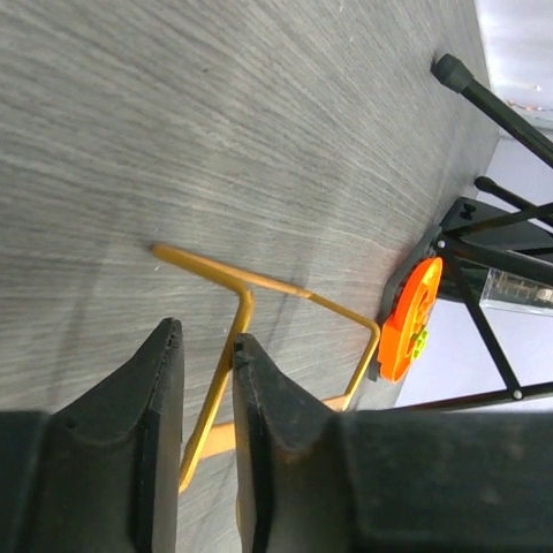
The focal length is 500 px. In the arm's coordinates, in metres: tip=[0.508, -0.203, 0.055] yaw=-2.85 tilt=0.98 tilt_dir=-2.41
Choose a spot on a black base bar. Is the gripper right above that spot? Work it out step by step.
Black base bar: pixel (451, 72)
Spot straight below the gripper: (115, 297)
Offset right in the image ~ 0.305 m
Offset up in the image ~ 0.045 m
Image right, in the arm's axes = (cos(yaw), sin(yaw)) = (cos(-2.85), sin(-2.85)) = (-0.958, -0.287)
Image up, in the arm's axes = (-sin(yaw), cos(yaw)) = (0.287, -0.958)
Move = offset right * image right + offset up * image up = 0.305 * (-0.958, -0.287) + 0.045 * (0.287, -0.958) = (-0.279, -0.131) m
Goal = tip + move = (0.508, -0.203) + (-0.279, -0.131) = (0.229, -0.334) m
Length of the move = sqrt((-0.279)**2 + (-0.131)**2) = 0.308 m
Lined up (within 0.02 m)? 0.308 >= 0.02, so no
